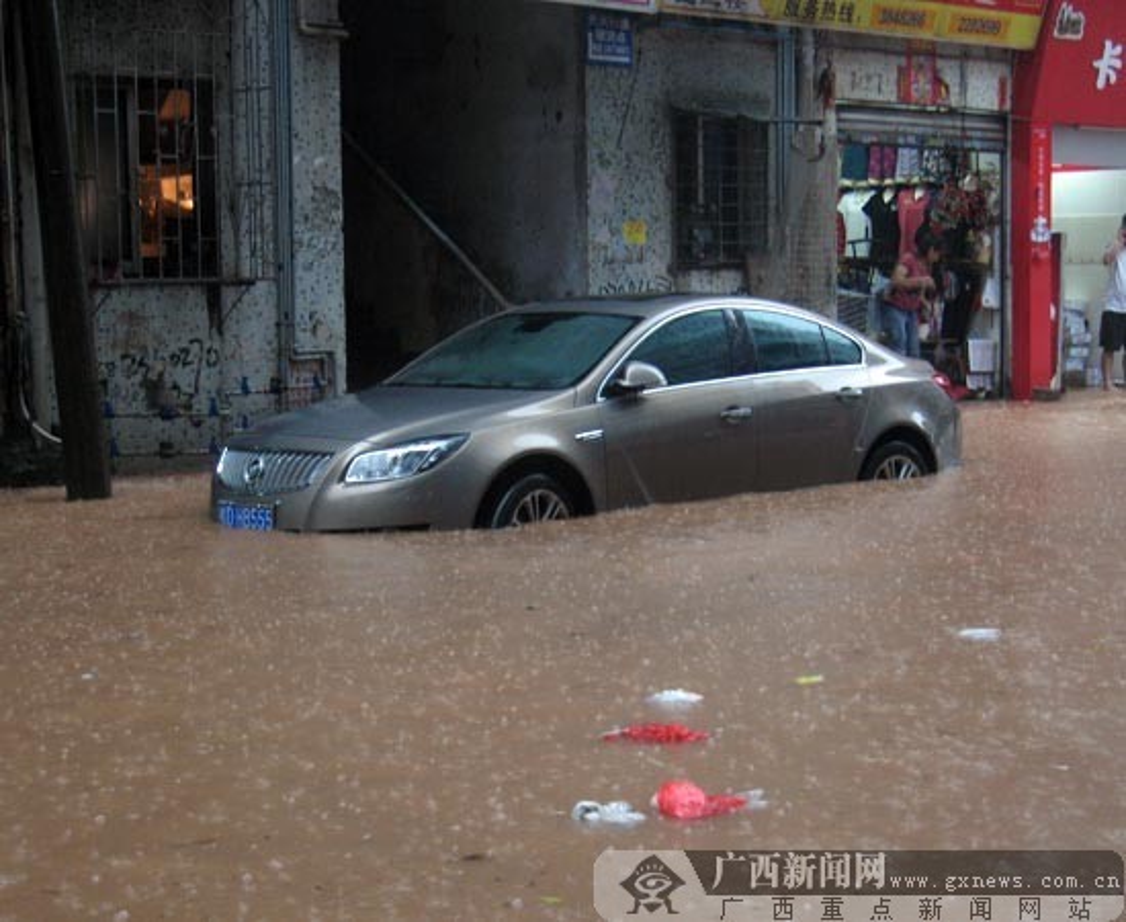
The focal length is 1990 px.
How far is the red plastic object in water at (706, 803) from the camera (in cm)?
536.3
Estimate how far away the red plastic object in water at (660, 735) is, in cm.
612.5
